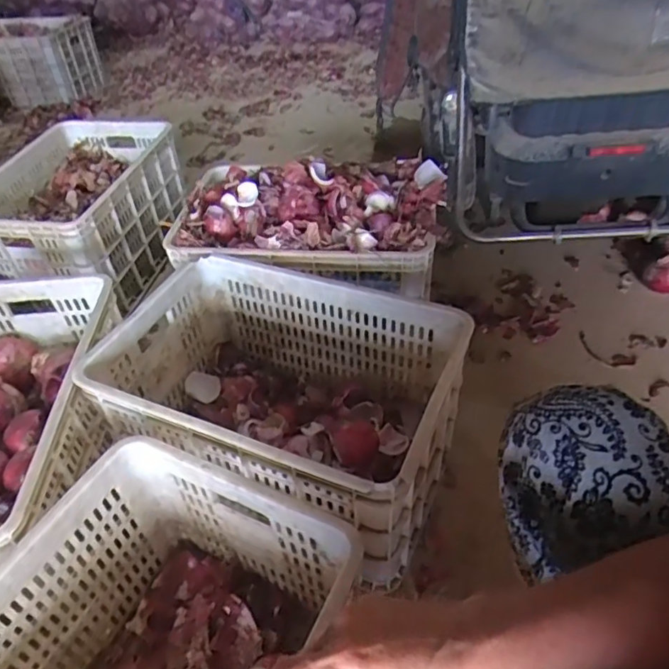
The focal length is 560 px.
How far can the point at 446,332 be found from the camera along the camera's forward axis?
876 mm

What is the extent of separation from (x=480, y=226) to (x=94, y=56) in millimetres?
1829

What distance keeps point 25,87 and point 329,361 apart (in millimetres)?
2003

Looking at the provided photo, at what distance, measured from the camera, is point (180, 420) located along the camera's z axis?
733mm

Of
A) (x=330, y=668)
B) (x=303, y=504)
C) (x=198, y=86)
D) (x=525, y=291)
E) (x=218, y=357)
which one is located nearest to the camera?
(x=330, y=668)

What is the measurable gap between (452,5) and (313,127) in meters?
1.160

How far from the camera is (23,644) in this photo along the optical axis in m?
0.642

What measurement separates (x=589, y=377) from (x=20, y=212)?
4.559 ft

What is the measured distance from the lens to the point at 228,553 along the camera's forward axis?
0.831 metres

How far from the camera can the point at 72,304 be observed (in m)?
1.021

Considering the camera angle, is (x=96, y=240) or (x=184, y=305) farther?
(x=96, y=240)

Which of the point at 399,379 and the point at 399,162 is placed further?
the point at 399,162

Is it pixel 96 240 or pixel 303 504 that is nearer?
pixel 303 504

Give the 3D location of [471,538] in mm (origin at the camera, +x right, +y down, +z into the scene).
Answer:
(218, 327, 887)

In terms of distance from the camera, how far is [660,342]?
116.7 cm

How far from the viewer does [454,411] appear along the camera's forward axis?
0.921 meters

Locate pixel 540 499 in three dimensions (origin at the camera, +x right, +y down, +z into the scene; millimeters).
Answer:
(162, 130, 439)

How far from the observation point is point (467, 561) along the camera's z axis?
857 millimetres

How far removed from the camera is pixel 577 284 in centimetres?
130.7

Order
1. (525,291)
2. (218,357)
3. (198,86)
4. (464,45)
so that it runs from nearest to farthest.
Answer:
(464,45) < (218,357) < (525,291) < (198,86)

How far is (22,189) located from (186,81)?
1.272 m

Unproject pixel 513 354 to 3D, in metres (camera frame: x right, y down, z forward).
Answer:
(0.377, 0.043, 1.181)

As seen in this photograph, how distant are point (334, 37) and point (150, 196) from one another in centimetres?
170.0
